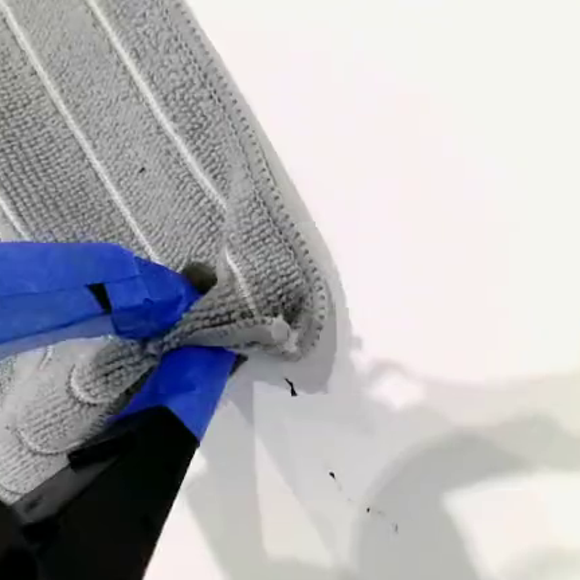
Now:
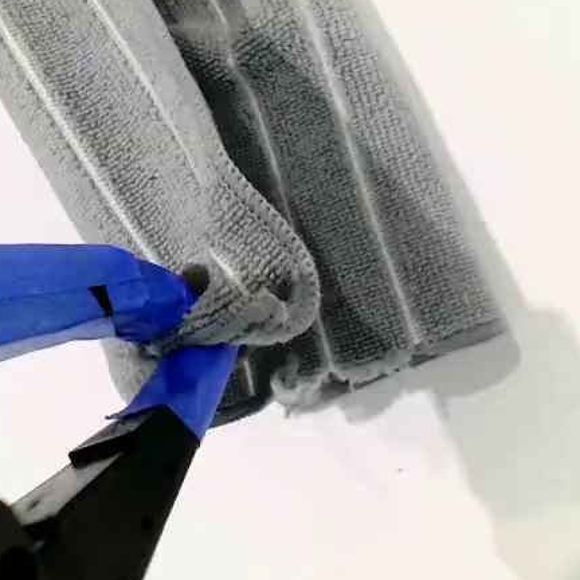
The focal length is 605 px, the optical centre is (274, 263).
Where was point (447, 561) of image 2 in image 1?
out of view
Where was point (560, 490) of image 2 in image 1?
out of view
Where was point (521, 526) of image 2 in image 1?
out of view
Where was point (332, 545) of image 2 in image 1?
out of view
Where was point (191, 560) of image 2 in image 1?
out of view
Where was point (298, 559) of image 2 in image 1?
out of view
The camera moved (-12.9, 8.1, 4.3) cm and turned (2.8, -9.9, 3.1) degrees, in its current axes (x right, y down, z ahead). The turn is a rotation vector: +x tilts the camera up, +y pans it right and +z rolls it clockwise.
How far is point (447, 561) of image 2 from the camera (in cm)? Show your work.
In image 1: out of view, so can't triangulate
Depth by eye ≈ 19.8 cm
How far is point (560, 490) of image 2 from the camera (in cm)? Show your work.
In image 1: out of view, so can't triangulate
Depth by eye ≈ 17.7 cm
